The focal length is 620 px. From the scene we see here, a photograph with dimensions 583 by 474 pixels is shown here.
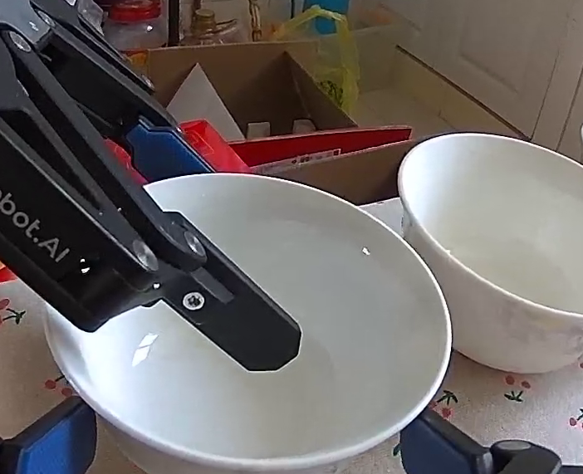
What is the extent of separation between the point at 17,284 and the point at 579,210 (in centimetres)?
24.1

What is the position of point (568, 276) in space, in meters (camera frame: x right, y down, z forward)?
(0.121, 0.016, 0.251)

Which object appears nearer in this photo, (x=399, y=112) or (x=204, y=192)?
(x=204, y=192)

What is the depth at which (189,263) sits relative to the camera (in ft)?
0.420

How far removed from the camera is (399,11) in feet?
5.661

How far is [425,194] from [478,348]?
0.217 ft

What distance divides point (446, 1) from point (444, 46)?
0.128m

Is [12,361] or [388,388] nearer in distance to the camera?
[388,388]

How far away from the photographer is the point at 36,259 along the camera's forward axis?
4.06 inches

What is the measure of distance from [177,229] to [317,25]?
1.233 m

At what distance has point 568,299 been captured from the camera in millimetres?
247

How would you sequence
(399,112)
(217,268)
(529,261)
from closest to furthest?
(217,268) < (529,261) < (399,112)

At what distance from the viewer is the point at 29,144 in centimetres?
10.6

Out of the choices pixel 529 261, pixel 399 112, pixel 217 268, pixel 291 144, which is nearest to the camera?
pixel 217 268

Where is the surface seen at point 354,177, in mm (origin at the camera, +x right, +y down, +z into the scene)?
(77, -74, 760)

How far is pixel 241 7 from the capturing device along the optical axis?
1.593 meters

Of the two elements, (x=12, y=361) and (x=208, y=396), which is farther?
(x=12, y=361)

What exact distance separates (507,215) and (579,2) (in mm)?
1154

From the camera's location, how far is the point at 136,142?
0.197 m

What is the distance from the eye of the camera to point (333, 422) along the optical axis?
0.514 feet

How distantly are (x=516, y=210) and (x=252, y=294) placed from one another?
16.8 cm

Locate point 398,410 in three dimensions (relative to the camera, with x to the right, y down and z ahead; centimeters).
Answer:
(2.4, 3.9, 13.5)

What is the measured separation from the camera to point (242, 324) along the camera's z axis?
0.142 m
